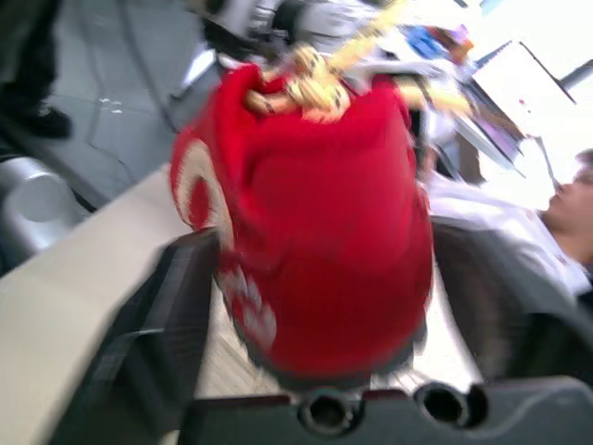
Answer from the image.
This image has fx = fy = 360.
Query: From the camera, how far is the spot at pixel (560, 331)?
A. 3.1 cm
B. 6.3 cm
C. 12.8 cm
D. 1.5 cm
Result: B
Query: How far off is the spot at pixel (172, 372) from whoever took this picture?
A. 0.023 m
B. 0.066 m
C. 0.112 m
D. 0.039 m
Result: B
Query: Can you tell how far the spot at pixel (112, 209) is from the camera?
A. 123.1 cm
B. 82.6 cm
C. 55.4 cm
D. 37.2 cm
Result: D
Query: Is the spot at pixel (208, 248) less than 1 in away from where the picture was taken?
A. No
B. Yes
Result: A
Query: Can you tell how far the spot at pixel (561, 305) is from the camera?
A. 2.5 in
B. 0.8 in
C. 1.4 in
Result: A
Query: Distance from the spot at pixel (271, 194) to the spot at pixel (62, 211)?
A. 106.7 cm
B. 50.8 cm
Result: B
